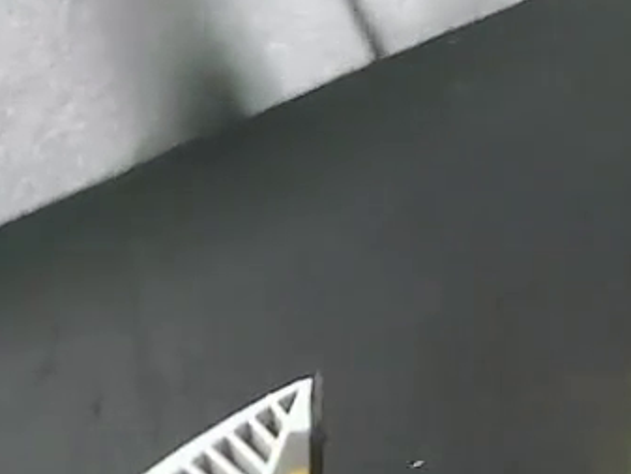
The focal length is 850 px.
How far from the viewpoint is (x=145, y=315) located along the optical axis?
1.483 ft

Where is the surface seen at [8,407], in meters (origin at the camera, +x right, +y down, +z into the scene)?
(-0.158, 0.087, 0.453)

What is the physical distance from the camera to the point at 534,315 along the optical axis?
39.1 cm

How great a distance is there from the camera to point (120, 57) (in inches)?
17.81

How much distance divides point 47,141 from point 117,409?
152mm

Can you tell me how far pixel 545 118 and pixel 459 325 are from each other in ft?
0.39

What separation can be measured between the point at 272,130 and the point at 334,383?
153 millimetres

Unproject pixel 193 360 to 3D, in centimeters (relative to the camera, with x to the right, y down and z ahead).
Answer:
(-6.1, 6.2, 43.2)

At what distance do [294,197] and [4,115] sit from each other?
0.513 ft

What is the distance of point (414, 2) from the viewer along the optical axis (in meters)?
0.51

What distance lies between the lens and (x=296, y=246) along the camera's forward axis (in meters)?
0.44

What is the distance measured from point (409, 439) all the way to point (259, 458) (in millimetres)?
288

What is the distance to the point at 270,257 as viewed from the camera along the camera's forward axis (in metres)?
0.45

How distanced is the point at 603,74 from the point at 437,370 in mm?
179

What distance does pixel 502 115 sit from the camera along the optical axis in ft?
1.45

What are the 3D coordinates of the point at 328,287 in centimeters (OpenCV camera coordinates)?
(0.7, 2.5, 42.8)

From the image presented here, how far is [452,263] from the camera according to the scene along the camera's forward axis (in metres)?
0.41

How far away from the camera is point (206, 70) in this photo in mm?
480
